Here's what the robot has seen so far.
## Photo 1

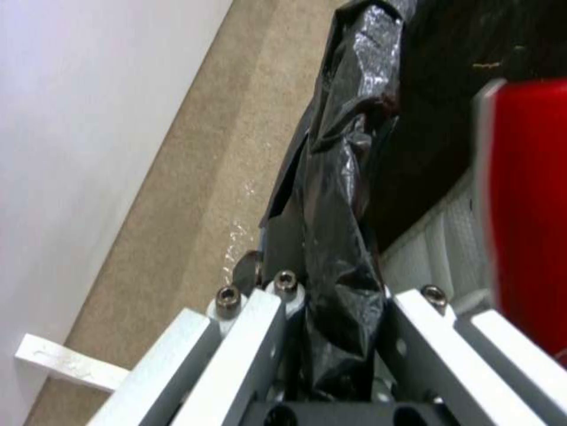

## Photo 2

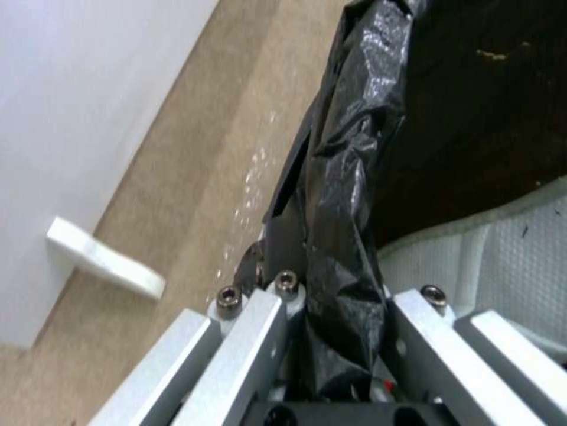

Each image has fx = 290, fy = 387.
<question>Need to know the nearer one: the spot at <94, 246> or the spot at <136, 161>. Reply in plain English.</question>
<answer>When the spot at <94, 246> and the spot at <136, 161> are compared by distance to the camera, the closer is the spot at <94, 246>.</answer>
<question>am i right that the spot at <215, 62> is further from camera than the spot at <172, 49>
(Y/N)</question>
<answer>Y</answer>
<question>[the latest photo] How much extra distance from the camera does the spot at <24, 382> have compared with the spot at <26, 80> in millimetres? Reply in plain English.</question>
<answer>The front-to-back separation from the spot at <26, 80> back to the spot at <24, 382> is 101 mm.</answer>
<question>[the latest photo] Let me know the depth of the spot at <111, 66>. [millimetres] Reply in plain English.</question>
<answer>The spot at <111, 66> is at a depth of 425 mm.</answer>
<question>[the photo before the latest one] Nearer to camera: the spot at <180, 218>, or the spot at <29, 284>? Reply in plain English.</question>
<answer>Between the spot at <180, 218> and the spot at <29, 284>, the lens is nearest to the spot at <29, 284>.</answer>
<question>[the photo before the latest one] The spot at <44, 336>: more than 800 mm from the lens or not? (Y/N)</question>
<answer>N</answer>
